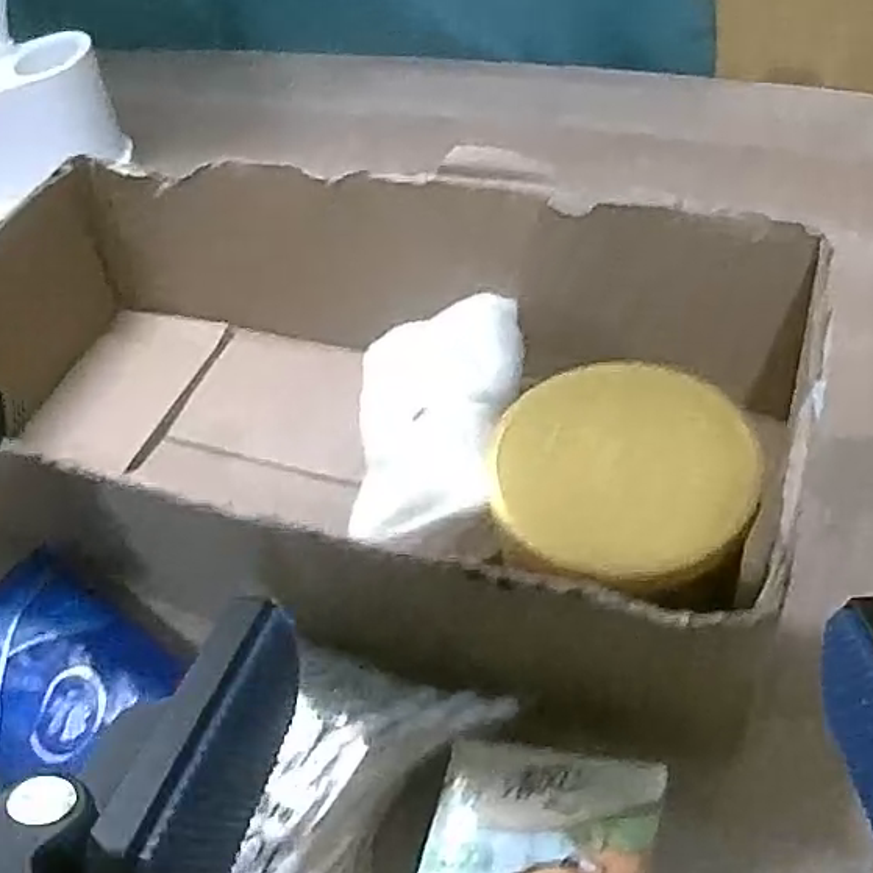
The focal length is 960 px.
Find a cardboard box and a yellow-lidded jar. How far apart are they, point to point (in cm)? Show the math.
Cardboard box: pixel (167, 338), depth: about 32.3 cm
Yellow-lidded jar: pixel (628, 478), depth: about 18.8 cm
Gap in the image plane: about 15.7 cm
Depth gap = 32.3 - 18.8 = 13.5 cm
Distance = sqrt(gap in the image plane^2 + depth gap^2) = sqrt(15.7^2 + 13.5^2) = 20.7 cm
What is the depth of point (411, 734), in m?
0.188
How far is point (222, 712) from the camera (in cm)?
8.8
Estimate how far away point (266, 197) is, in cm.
29.0
